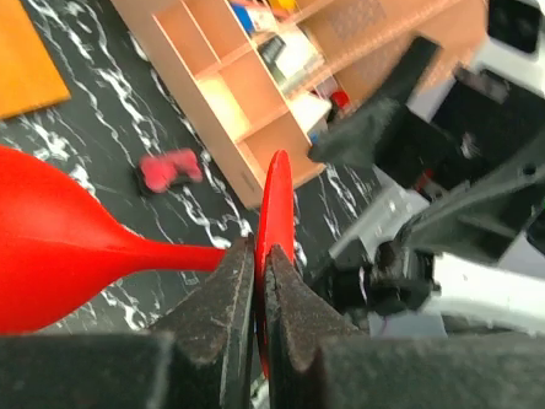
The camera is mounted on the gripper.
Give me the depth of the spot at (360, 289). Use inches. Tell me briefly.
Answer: Along the camera's viewing axis, the spot at (360, 289) is 24.1 inches out.
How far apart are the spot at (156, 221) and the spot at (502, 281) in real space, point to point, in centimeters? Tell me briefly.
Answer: The 3D distance between the spot at (156, 221) and the spot at (502, 281) comes to 40.6 centimeters.
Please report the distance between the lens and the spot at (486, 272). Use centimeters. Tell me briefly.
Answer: Relative to the camera, the spot at (486, 272) sits at a depth of 57.9 centimeters.
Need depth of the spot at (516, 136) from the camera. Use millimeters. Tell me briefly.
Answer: In camera coordinates, the spot at (516, 136) has a depth of 309 millimeters.
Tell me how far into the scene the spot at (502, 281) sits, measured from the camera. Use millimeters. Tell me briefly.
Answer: The depth of the spot at (502, 281) is 573 millimeters.
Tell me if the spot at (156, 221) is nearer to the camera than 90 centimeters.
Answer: Yep.
